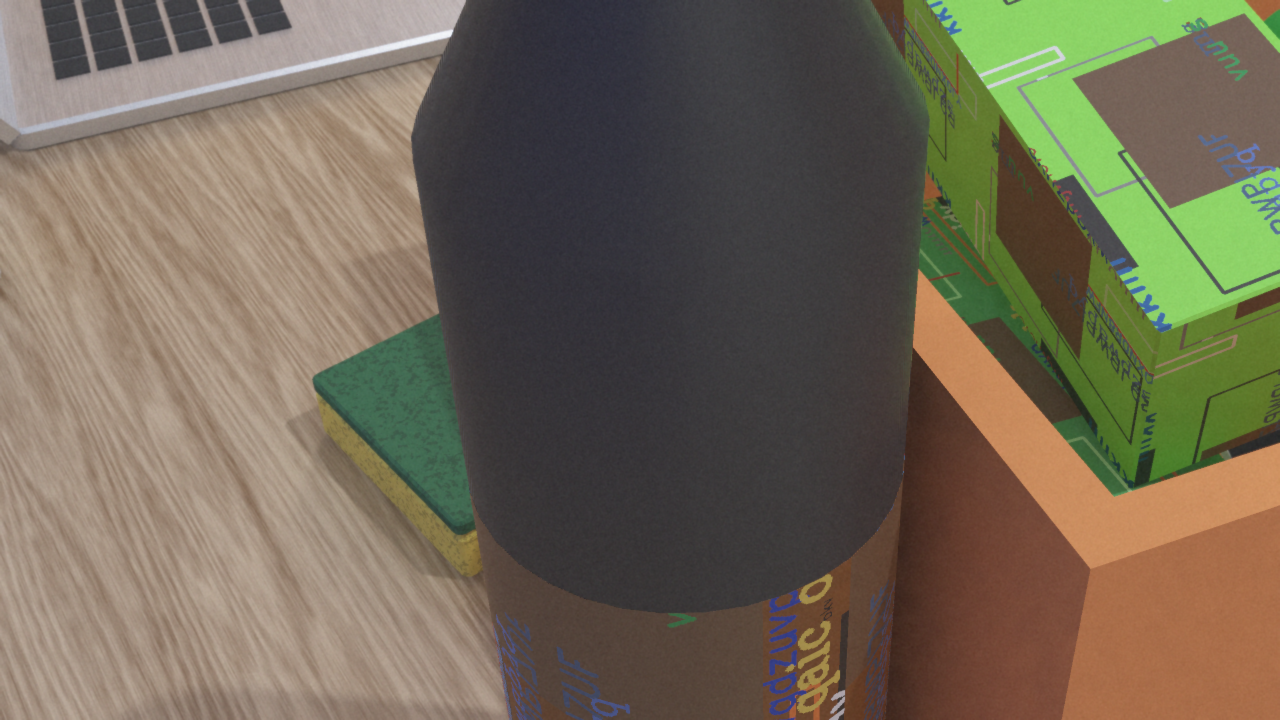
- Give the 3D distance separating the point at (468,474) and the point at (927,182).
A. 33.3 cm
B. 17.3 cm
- A.
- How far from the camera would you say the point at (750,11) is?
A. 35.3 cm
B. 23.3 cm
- B.
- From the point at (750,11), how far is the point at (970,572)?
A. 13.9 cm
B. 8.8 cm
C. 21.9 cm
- A.
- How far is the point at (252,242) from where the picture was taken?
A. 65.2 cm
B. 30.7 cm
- A.
